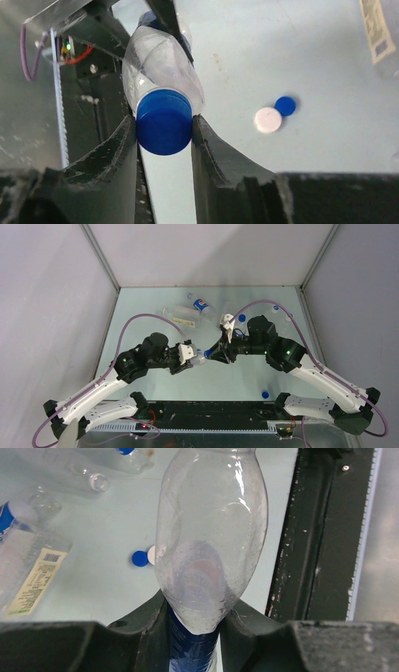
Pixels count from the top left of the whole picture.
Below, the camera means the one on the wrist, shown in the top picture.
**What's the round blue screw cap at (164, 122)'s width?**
2.6 cm.

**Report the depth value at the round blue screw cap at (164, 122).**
13.0 cm.

